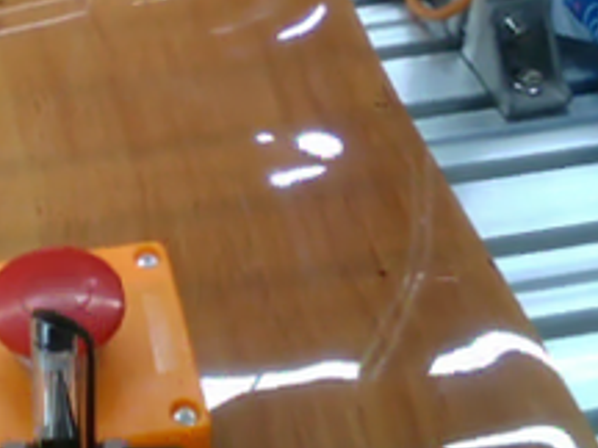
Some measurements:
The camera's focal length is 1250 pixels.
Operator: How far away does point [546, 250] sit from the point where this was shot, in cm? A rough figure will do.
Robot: 50 cm.
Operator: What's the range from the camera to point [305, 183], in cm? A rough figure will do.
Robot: 51 cm.
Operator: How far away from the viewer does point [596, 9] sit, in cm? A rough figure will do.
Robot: 57 cm.
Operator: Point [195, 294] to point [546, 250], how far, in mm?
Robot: 135 mm.
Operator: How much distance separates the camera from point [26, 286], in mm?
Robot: 346 mm.
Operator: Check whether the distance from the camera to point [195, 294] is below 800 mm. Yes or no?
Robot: Yes.
